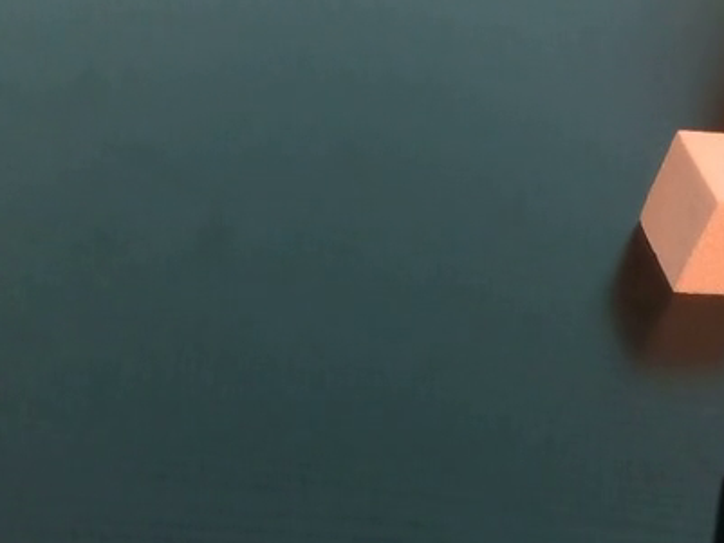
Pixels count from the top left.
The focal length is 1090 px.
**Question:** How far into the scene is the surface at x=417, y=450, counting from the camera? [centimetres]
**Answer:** It's 27.2 cm away.

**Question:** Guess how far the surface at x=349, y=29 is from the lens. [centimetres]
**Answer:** About 42.6 cm.

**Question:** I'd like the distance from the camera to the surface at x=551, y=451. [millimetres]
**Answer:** 279 mm from the camera.

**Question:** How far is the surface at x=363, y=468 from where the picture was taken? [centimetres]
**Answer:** About 26.5 cm.

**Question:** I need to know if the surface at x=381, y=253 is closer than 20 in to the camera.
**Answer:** Yes

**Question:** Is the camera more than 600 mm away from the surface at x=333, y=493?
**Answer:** No

